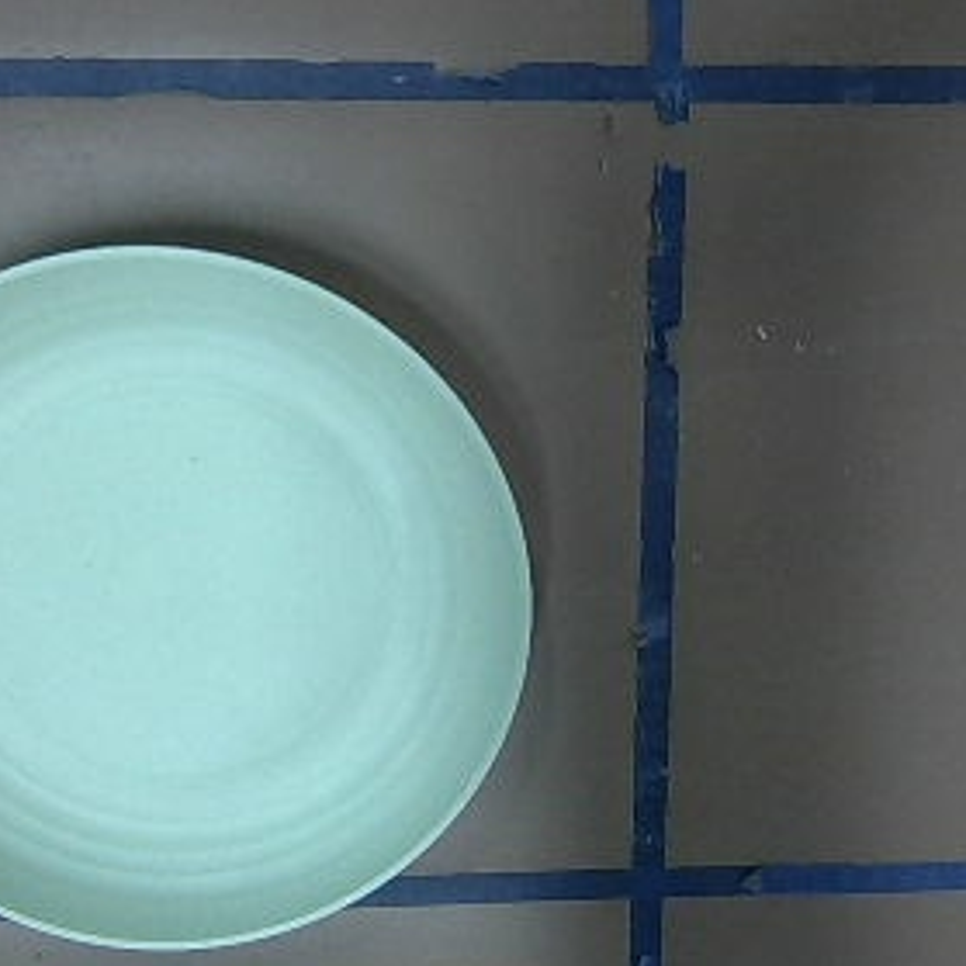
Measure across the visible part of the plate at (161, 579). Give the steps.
Physical span ≈ 20.3 cm
Edges: (155, 247), (155, 946)
Span in pixels = 946 − 247 = 699 px
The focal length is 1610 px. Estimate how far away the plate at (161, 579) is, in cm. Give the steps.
Distance = focal length × physical span ÷ span in pixels = 1610 × 20.3 ÷ 699 = 46.8 cm
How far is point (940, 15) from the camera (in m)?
0.440
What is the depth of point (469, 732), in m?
0.460
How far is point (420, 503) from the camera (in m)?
0.453
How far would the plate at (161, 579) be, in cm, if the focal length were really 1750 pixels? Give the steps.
Distance = focal length × physical span ÷ span in pixels = 1750 × 20.3 ÷ 699 = 50.8 cm
